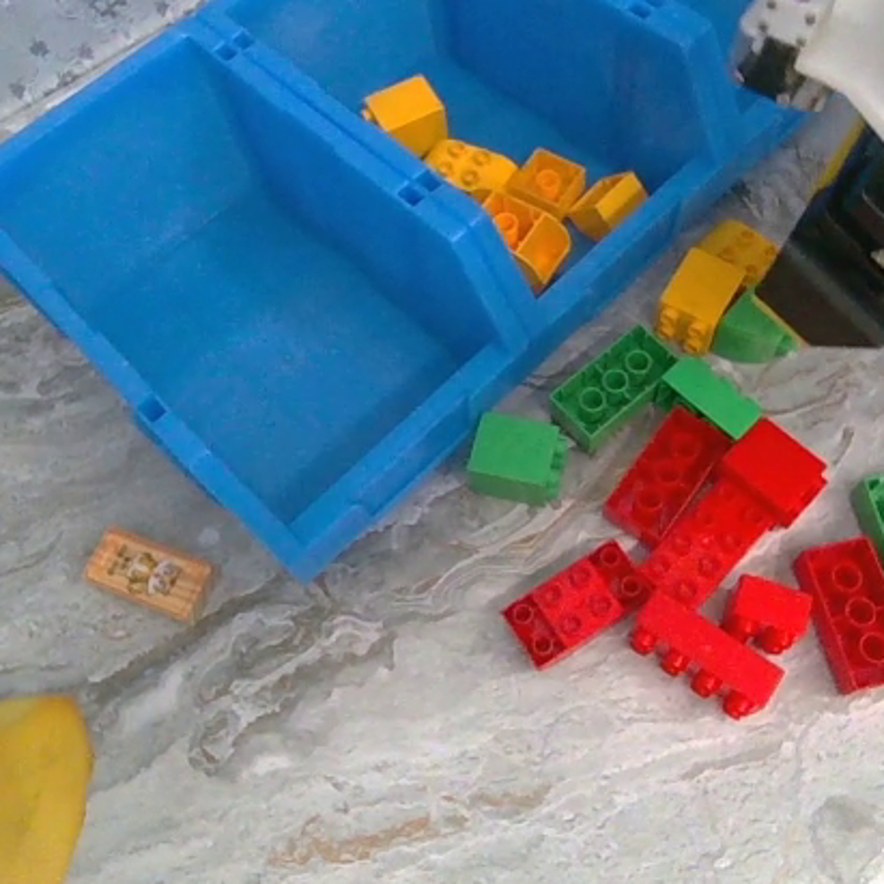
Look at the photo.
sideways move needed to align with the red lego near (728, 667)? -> 96 millimetres to the right
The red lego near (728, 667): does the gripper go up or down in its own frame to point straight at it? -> down
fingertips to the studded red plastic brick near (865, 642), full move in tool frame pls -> 162 millimetres to the right, 177 millimetres down, 228 millimetres forward
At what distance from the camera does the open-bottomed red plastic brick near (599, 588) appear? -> 387 millimetres
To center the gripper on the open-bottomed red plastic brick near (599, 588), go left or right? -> right
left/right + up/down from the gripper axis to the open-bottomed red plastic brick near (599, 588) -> 45 millimetres to the right, 163 millimetres down
